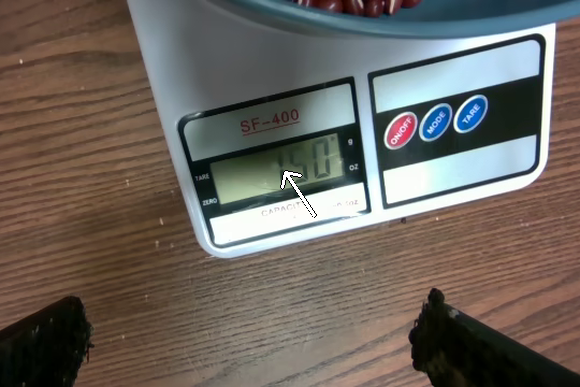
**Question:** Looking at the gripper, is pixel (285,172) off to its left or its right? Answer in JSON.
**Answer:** {"result": "right"}

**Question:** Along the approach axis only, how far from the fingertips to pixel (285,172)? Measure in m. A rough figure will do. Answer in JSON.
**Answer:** {"result_m": 0.06}

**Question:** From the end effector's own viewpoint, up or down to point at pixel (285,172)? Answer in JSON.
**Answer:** {"result": "up"}

